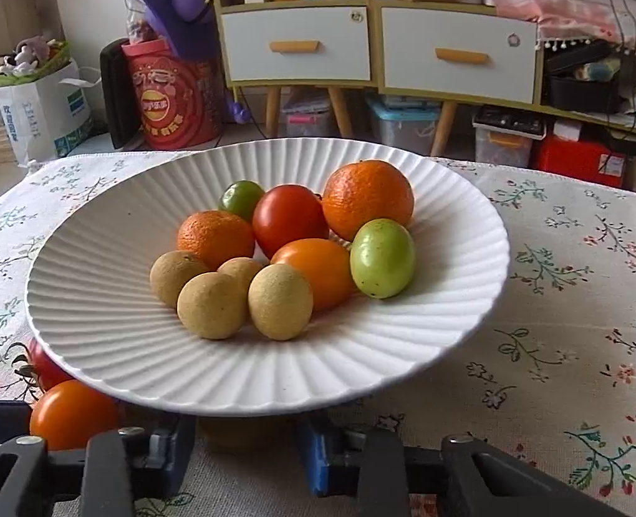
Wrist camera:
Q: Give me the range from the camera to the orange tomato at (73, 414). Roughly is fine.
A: 14cm
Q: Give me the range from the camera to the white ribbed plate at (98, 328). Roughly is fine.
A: 16cm
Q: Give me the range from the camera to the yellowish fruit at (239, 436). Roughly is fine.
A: 14cm
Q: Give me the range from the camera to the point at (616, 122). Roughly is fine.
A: 90cm
